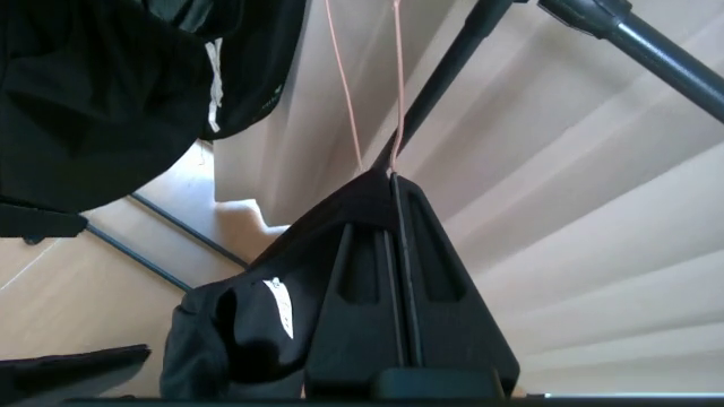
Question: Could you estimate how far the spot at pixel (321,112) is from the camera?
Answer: 0.733m

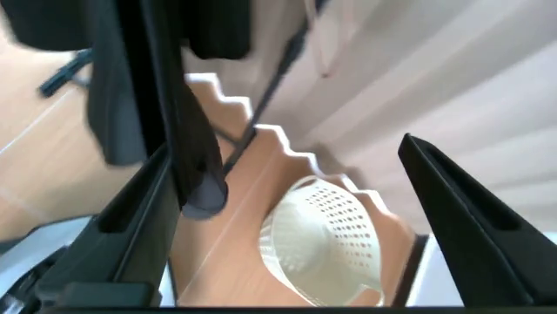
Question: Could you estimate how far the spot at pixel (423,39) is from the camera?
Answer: 0.581m

